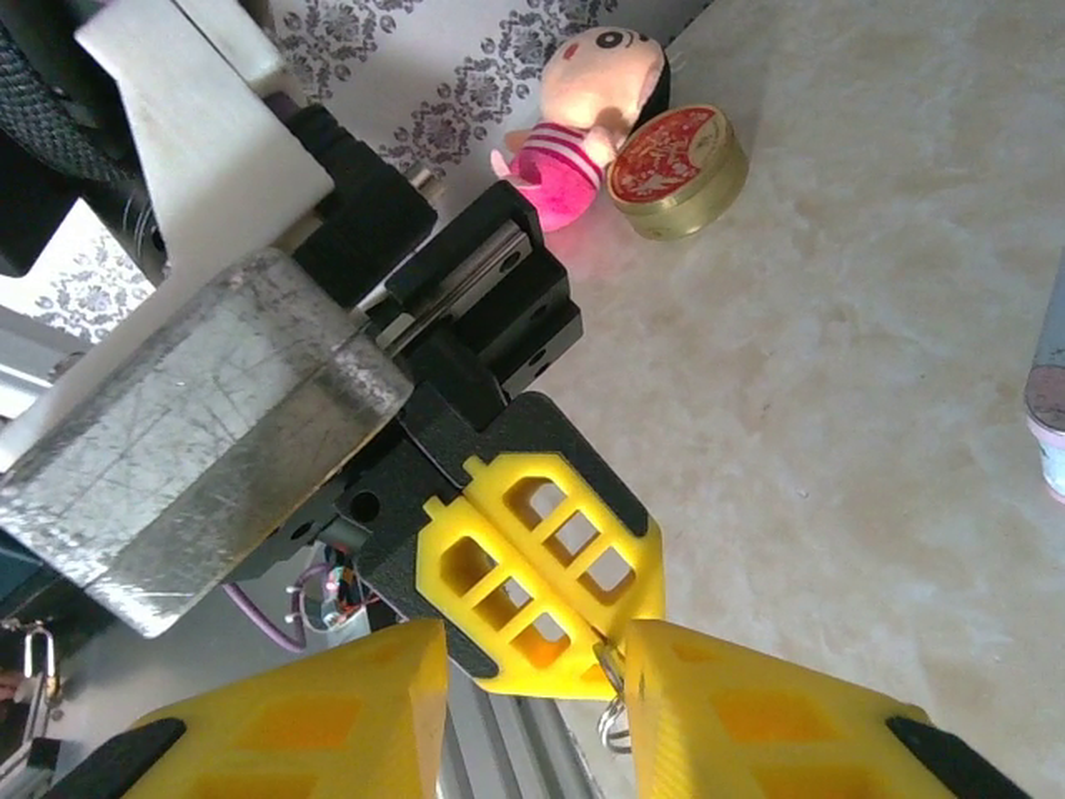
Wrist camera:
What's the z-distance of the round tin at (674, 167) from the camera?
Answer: 46.2 centimetres
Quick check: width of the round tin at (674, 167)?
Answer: 9.2 centimetres
